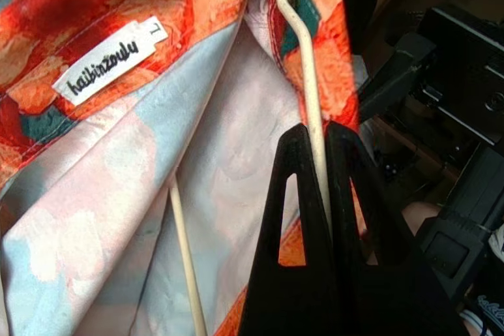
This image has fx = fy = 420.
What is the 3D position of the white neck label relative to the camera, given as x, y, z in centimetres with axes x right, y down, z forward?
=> (-6.3, -4.6, 17.7)
